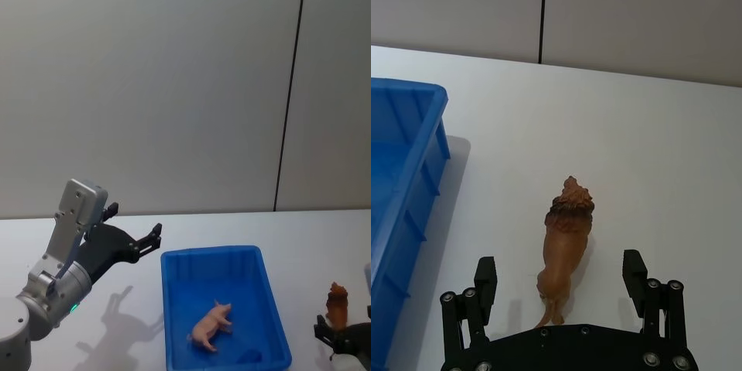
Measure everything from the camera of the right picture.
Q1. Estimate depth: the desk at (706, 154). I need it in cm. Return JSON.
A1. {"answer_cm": 35}

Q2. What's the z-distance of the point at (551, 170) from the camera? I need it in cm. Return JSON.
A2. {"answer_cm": 31}

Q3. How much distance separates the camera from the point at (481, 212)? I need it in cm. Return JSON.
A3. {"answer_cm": 27}

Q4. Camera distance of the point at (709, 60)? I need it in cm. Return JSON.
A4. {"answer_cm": 42}

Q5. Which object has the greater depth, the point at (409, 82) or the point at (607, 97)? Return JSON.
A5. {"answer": "point at (607, 97)"}

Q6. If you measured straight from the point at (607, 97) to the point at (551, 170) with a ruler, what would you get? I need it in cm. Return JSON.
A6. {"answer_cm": 14}

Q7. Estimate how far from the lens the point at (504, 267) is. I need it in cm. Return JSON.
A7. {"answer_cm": 24}

